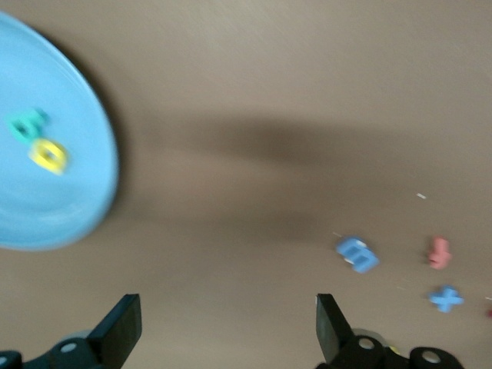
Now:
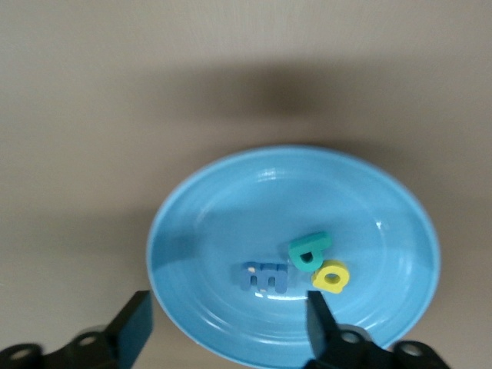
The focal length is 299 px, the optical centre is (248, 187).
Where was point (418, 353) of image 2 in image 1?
on the gripper
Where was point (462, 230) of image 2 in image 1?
[157, 132]
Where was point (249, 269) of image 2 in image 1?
out of view
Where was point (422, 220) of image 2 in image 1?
[93, 98]
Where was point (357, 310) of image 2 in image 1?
[77, 196]
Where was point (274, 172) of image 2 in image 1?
out of view
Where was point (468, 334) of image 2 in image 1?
[180, 239]
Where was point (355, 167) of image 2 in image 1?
[33, 38]
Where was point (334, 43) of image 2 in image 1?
out of view
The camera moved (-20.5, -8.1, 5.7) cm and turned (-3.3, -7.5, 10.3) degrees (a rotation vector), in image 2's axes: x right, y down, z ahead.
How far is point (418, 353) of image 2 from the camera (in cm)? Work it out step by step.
Same point in image 1: it moves with the camera, so can't triangulate
Depth by eye ≈ 9.6 cm
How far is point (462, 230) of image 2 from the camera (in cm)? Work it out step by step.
Same point in image 1: (157, 132)
Lens distortion: small
Without the rotation = (157, 132) rotated by (3.3, 7.5, -10.3) degrees = (188, 130)
Parallax in x = 188 − 462 = -274 px
Pixels from centre = 188 − 248 = -60 px
Depth = (focal length × move right − pixels from centre × move ahead) / parallax = (299 × (-20.5) − (-60) × 5.7) / (-274) = (-6129.5 − (-342)) / (-274) = -5787.5 / (-274) = 21.1 cm
